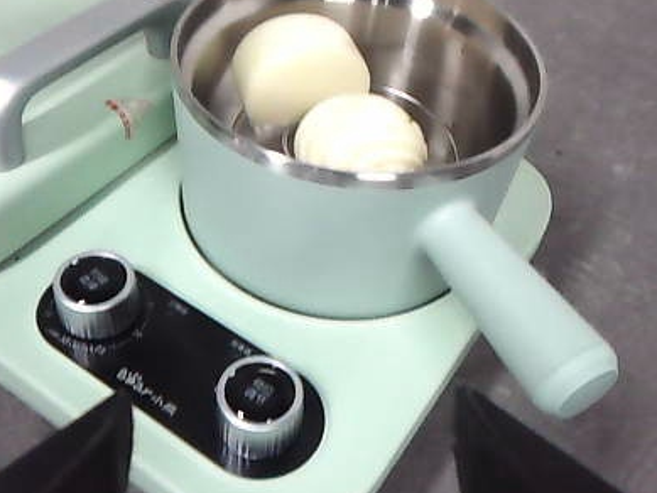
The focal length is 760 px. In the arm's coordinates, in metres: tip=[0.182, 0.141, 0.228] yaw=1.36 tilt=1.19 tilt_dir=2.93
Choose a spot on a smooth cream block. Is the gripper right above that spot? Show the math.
Smooth cream block: pixel (296, 66)
Spot straight below the gripper: below the picture
Offset right in the picture ≈ 0.001 m
Offset up in the picture ≈ 0.232 m
Picture right, in the arm's axes = (cos(yaw), sin(yaw)) = (cos(1.36), sin(1.36)) = (0.209, 0.978)
Picture up, in the arm's axes = (-sin(yaw), cos(yaw)) = (-0.978, 0.209)
Move = offset right · picture right + offset up · picture up = 0.001 · (0.209, 0.978) + 0.232 · (-0.978, 0.209) = (-0.227, 0.049) m
Target = tip + move = (0.182, 0.141) + (-0.227, 0.049) = (-0.045, 0.190) m
Distance to move = √((-0.227)² + 0.049²) = 0.232 m
Lined up (within 0.02 m)? 0.232 ≥ 0.02, so no
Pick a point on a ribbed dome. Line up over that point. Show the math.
Ribbed dome: pixel (362, 134)
Spot straight below the gripper: below the picture
Offset right in the picture ≈ 0.028 m
Offset up in the picture ≈ 0.184 m
Picture right, in the arm's axes = (cos(yaw), sin(yaw)) = (cos(1.36), sin(1.36)) = (0.209, 0.978)
Picture up, in the arm's axes = (-sin(yaw), cos(yaw)) = (-0.978, 0.209)
Move = offset right · picture right + offset up · picture up = 0.028 · (0.209, 0.978) + 0.184 · (-0.978, 0.209) = (-0.174, 0.066) m
Target = tip + move = (0.182, 0.141) + (-0.174, 0.066) = (0.008, 0.207) m
Distance to move = √((-0.174)² + 0.066²) = 0.186 m
Lined up before moving (within 0.02 m)? 0.186 ≥ 0.02, so no
